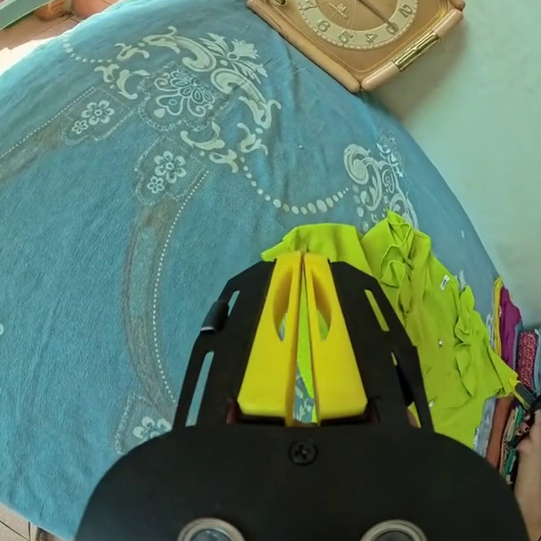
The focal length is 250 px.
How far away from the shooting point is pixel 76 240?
0.20 m

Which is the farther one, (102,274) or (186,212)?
(186,212)

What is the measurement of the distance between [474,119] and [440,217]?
32.5 centimetres

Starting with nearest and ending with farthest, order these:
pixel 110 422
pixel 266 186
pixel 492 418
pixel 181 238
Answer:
pixel 110 422
pixel 181 238
pixel 266 186
pixel 492 418

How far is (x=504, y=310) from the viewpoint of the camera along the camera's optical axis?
2.464 feet

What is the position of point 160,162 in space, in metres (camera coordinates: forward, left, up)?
(0.259, 0.128, 0.121)

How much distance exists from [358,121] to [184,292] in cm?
50.6

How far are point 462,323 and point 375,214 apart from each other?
1.341 feet

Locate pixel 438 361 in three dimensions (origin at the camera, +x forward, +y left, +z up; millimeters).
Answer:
(454, -368, -207)

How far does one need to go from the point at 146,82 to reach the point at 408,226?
0.47 metres

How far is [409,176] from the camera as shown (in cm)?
54.1

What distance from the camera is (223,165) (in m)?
0.30

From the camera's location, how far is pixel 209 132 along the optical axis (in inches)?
11.67

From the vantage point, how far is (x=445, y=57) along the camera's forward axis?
39.2 cm

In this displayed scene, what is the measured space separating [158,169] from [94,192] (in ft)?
0.25

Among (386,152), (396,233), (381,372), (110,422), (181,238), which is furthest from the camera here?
(386,152)

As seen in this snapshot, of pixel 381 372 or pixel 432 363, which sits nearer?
pixel 381 372

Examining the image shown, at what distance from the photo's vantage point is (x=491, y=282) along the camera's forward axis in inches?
30.70

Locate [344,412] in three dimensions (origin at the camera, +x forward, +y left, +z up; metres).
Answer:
(0.060, -0.019, -0.039)

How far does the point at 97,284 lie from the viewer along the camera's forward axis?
207 millimetres

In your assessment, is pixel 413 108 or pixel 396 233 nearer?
pixel 396 233

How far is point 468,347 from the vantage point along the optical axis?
531 mm

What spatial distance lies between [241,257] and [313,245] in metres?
0.10
